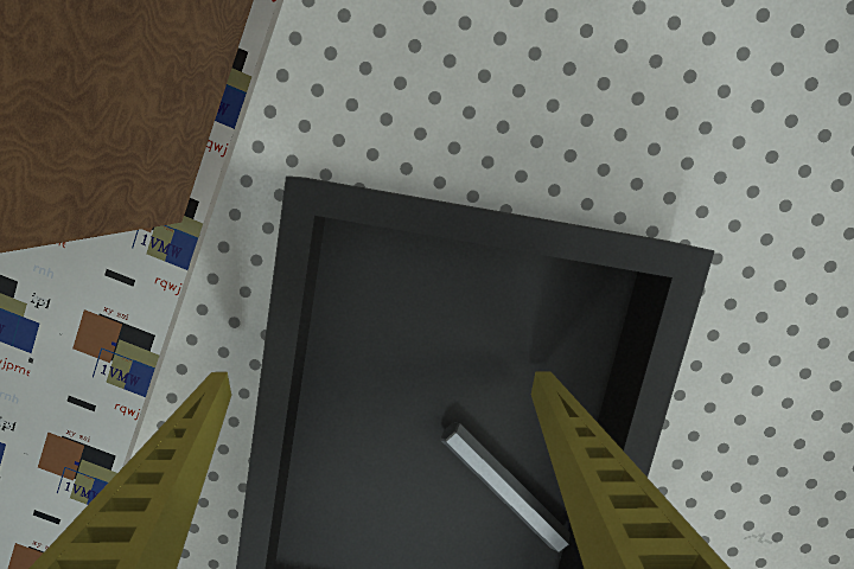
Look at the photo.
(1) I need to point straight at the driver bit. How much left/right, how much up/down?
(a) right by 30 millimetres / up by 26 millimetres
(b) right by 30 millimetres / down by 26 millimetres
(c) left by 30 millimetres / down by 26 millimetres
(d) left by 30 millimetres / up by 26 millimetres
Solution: b
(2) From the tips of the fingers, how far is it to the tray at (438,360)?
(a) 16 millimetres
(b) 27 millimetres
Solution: a
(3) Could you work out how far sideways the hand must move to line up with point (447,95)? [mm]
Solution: right by 15 millimetres
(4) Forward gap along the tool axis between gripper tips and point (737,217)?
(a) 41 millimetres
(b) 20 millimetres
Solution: b
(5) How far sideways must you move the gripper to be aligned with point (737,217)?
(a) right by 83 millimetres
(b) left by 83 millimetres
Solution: a
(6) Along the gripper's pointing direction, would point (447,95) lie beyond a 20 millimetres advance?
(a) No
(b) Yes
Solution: b
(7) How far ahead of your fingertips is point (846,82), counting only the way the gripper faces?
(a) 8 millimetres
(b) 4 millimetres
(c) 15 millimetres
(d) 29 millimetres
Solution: d
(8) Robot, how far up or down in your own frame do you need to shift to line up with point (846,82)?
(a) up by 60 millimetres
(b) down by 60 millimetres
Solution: a
